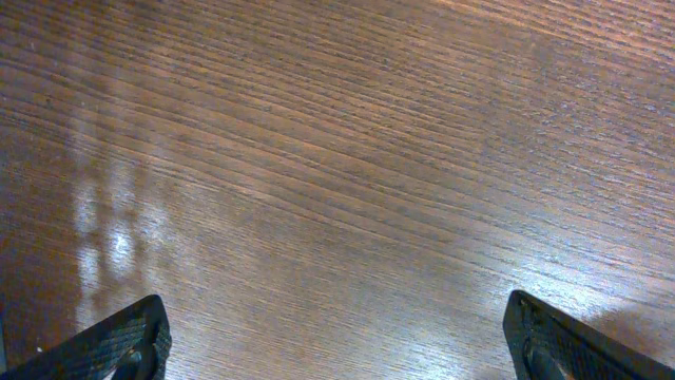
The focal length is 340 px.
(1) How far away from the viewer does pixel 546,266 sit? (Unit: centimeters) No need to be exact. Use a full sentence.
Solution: Pixel 546,266 is at a depth of 16 cm.
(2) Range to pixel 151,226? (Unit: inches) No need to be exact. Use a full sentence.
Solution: Pixel 151,226 appears at a camera distance of 7 in.
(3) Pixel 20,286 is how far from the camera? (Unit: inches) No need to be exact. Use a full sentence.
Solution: Pixel 20,286 is at a depth of 8 in.
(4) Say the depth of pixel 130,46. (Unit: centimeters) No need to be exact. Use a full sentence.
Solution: The camera sees pixel 130,46 at a depth of 15 cm.
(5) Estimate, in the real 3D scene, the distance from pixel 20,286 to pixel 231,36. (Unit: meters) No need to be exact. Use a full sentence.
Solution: A string stretched from pixel 20,286 to pixel 231,36 would measure 0.19 m.
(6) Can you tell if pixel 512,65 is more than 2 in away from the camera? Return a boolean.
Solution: True
